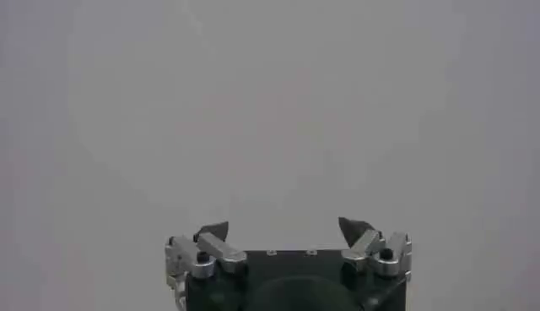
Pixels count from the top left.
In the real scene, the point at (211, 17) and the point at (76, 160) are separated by forty-four centimetres, point to point.
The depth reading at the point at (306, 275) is twelve centimetres.
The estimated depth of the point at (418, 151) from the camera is fifty-eight centimetres.
